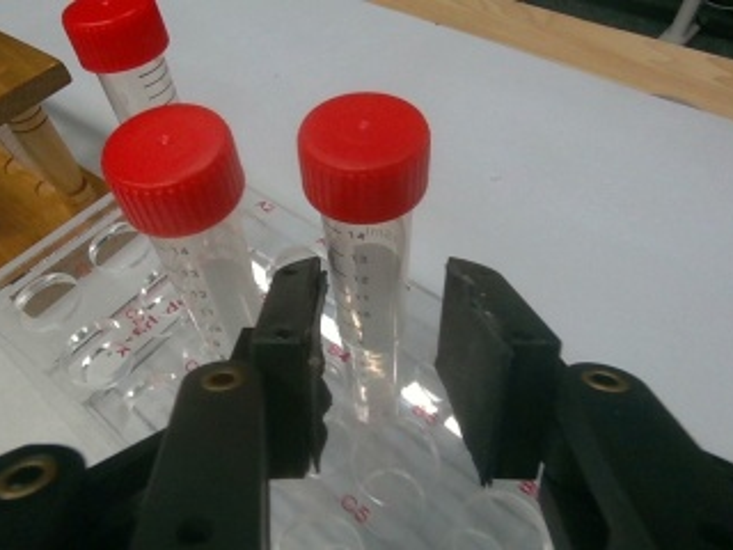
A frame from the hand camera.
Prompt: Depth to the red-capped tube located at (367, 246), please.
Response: About 2.8 in

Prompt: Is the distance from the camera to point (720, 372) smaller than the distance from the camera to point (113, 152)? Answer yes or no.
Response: No

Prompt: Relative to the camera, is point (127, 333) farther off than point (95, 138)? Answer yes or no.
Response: No

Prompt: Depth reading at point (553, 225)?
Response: About 9.1 in

